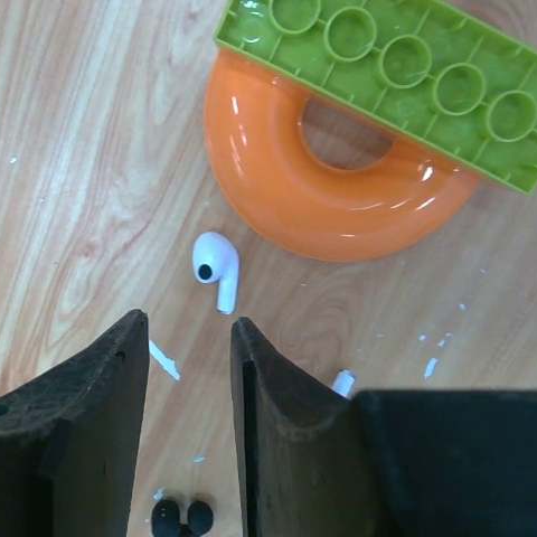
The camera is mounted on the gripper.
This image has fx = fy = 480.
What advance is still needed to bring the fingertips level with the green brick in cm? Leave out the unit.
3.5

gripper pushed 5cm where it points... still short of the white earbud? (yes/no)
no

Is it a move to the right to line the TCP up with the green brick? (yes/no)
yes

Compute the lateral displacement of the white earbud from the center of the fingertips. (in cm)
right 0.9

